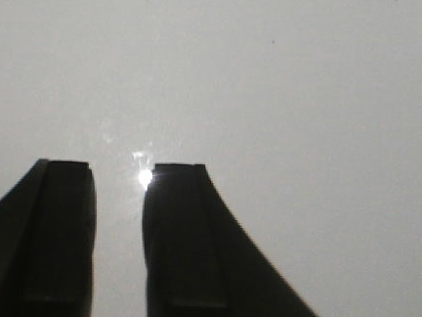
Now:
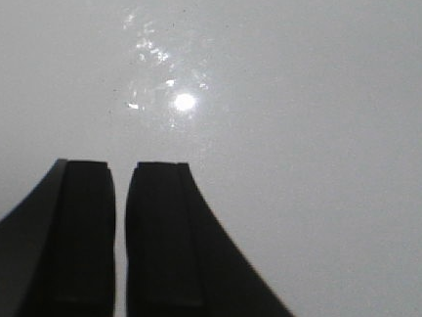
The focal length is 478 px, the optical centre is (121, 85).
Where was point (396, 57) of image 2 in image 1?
[339, 282]
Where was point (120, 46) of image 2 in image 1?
hidden
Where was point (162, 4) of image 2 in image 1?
[124, 192]
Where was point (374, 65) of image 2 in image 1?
[319, 289]
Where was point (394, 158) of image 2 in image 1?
out of view
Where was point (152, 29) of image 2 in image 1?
[113, 221]
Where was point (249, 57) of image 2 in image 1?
hidden
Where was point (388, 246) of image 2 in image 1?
out of view
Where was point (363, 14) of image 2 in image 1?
[311, 228]
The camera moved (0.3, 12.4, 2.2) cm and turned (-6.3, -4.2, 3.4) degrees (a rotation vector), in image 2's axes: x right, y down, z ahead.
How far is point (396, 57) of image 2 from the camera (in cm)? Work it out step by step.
Match in image 1: (339, 282)
Lens distortion: small
Corrected for the turn = (339, 282) rotated by (6.3, 4.2, -3.4) degrees = (384, 215)
Parallax in y = 215 − 57 = 158 px
Pixels from centre = 215 − 85 = 130 px
Depth = (focal length × move down − pixels from centre × move ahead) / parallax = (478 × 12.4 − 130 × 2.2) / 158 = (5927.2 − 286) / 158 = 5641.2 / 158 = 35.7 cm
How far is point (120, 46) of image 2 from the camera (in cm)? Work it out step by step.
Match in image 1: hidden, so can't triangulate
Depth by eye ≈ 42.5 cm
